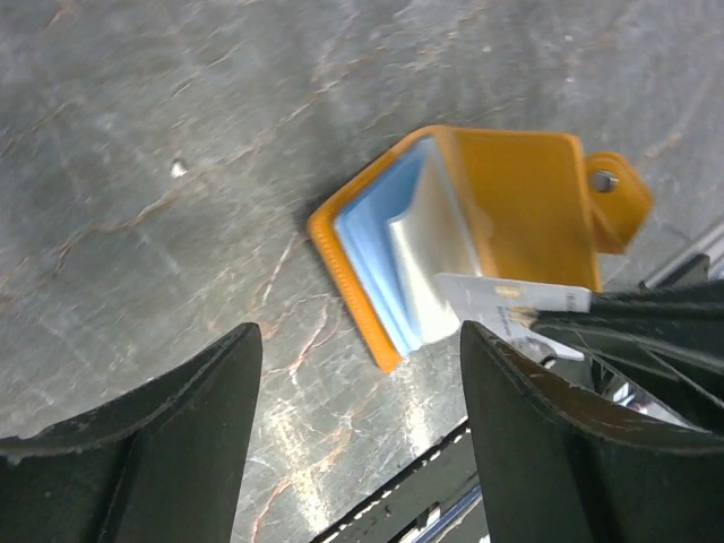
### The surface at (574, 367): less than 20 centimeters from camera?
Nope.

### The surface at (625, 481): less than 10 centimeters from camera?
Yep.

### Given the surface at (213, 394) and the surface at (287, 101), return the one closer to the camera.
That's the surface at (213, 394).

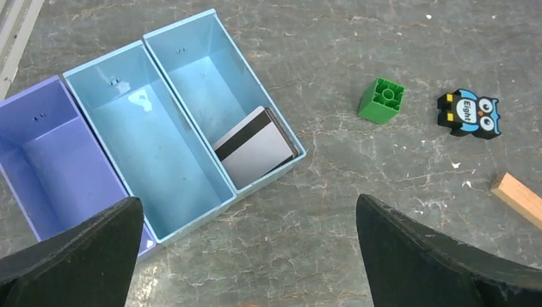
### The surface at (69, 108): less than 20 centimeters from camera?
Nope.

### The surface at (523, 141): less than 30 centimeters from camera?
Nope.

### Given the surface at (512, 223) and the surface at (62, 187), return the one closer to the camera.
That's the surface at (62, 187).

